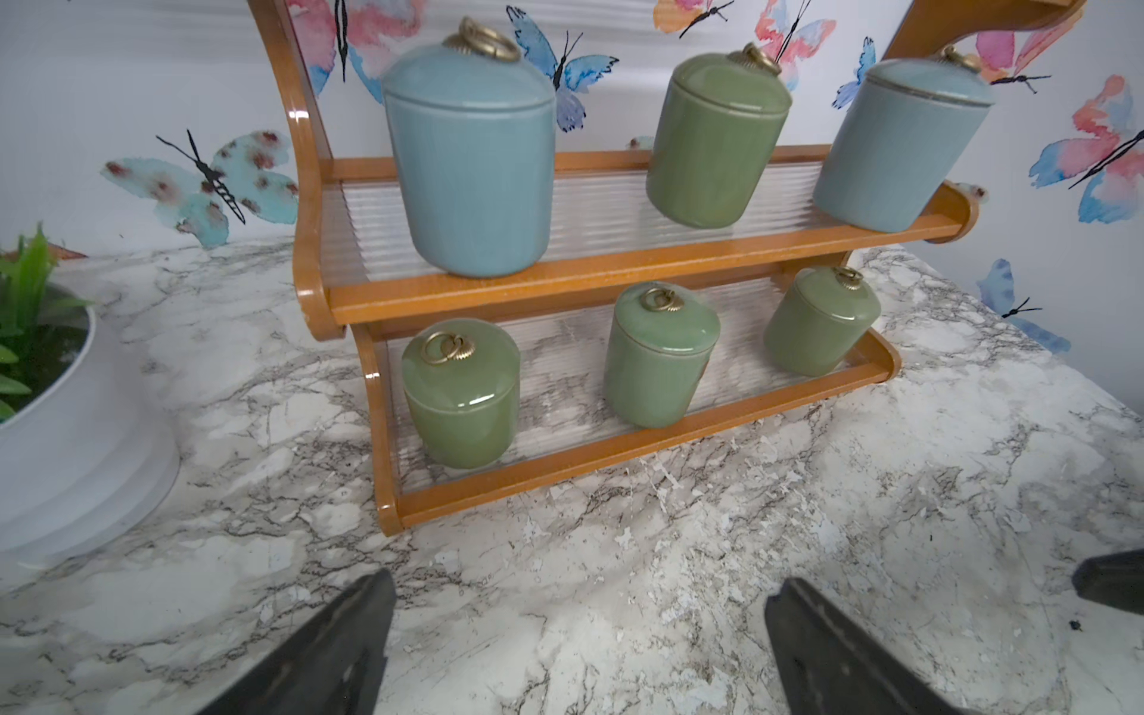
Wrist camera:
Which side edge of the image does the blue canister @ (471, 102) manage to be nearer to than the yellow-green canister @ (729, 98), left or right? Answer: Left.
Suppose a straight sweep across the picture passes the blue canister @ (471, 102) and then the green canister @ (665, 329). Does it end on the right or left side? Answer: Right.
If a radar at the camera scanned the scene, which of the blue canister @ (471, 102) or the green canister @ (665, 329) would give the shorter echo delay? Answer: The blue canister.
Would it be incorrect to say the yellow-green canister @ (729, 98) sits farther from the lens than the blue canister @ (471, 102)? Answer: No.
